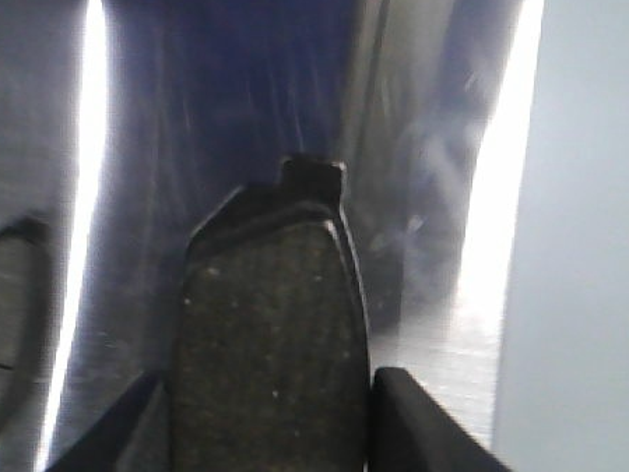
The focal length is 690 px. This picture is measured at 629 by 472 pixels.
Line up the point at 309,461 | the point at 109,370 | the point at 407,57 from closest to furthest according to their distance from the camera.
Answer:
the point at 309,461
the point at 109,370
the point at 407,57

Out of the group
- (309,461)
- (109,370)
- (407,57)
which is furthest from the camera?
(407,57)

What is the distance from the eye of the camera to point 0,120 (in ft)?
0.938

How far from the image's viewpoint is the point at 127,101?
28.9 cm

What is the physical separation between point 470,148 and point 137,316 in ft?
0.497

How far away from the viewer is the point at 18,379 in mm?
262

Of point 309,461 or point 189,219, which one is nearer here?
point 309,461

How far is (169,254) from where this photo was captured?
0.278 meters

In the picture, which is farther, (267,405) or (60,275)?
(60,275)

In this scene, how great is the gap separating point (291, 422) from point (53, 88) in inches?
8.89

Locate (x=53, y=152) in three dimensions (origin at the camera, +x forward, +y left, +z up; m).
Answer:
(0.284, 0.109, 0.035)

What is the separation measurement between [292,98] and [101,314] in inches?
4.70

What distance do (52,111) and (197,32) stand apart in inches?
2.75

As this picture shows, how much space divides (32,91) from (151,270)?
9.3 cm

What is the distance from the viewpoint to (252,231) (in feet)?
0.378

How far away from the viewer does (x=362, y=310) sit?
0.118m

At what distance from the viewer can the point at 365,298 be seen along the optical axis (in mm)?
277

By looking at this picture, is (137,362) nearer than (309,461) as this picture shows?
No

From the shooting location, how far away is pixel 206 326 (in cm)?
11.3

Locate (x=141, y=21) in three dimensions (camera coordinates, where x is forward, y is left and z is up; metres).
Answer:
(0.294, 0.074, 0.092)

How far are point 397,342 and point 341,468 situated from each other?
0.163m

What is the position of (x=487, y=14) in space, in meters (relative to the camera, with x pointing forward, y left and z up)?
(0.296, -0.072, 0.092)

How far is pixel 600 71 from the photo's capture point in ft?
3.245
